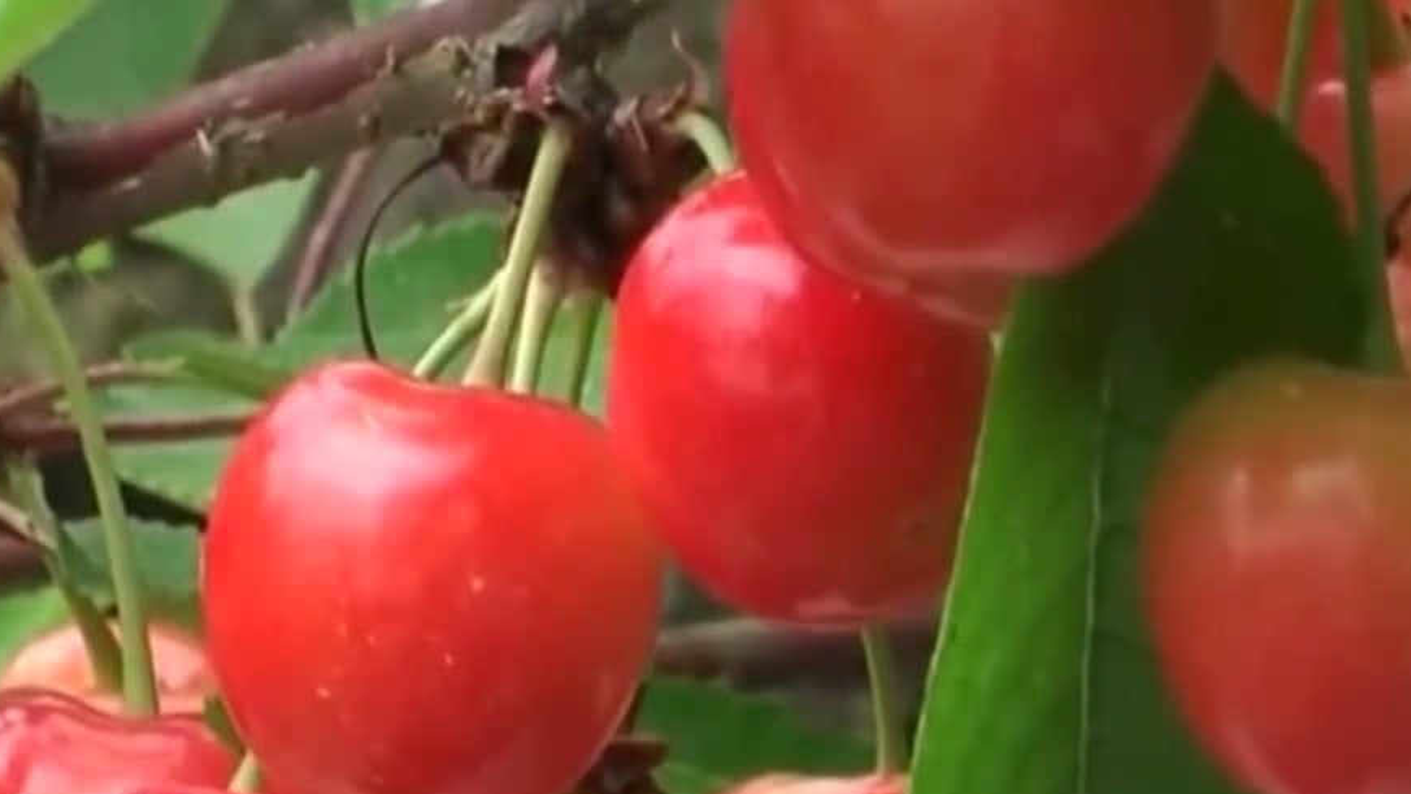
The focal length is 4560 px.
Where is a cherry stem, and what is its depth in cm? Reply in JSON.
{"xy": [94, 460], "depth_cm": 24.7}
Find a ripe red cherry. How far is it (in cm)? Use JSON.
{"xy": [426, 599], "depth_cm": 20.4}
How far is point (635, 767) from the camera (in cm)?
22.9
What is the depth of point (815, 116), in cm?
19.6
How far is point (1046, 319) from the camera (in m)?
0.206
